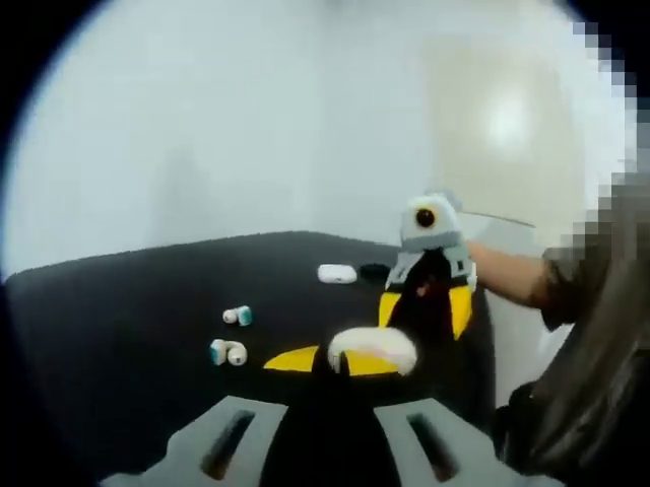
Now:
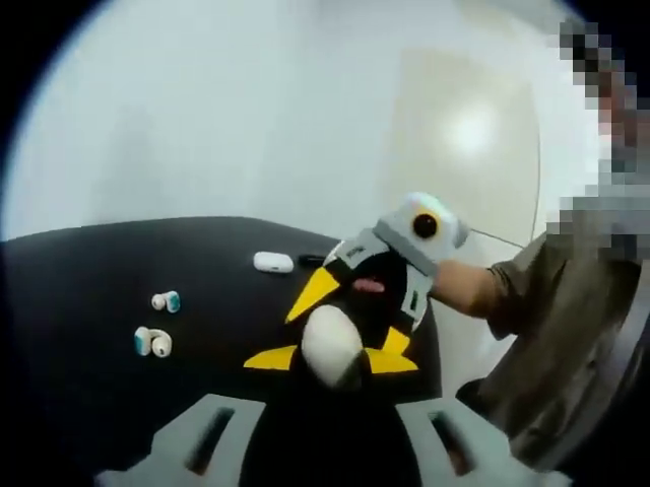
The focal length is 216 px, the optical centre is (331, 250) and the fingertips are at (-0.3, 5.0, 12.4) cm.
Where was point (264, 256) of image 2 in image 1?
[327, 268]
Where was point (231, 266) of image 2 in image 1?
[297, 280]
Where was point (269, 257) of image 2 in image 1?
[332, 269]
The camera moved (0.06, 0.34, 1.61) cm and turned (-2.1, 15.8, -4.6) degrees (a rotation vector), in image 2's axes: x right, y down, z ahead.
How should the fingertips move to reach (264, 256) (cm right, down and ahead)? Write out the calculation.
In image 1: (327, 268)
Lens distortion: small
With the camera's turn undone = (327, 268) rotated by (2.1, -15.8, 4.6) degrees = (264, 258)
Parallax in y = 258 - 256 = 2 px, too small to triangulate
Depth by eye ~ 30.7 cm
Right of the camera ~ -9.9 cm
Down from the camera ~ 0.9 cm
Offset = (right, down, depth) - fingertips = (-9.9, 0.9, 30.7) - (-0.3, 5.0, 12.4) = (-9.6, -4.1, 18.3) cm
Between the fingers? no
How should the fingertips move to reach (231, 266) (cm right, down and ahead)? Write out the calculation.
In image 1: (297, 280)
Lens distortion: small
With the camera's turn undone = (297, 280) rotated by (2.1, -15.8, 4.6) degrees = (230, 269)
Parallax in y = 269 - 266 = 3 px, too small to triangulate
Depth by eye ~ 28.2 cm
Right of the camera ~ -14.3 cm
Down from the camera ~ 2.3 cm
Offset = (right, down, depth) - fingertips = (-14.3, 2.3, 28.2) - (-0.3, 5.0, 12.4) = (-14.0, -2.7, 15.8) cm
Between the fingers? no
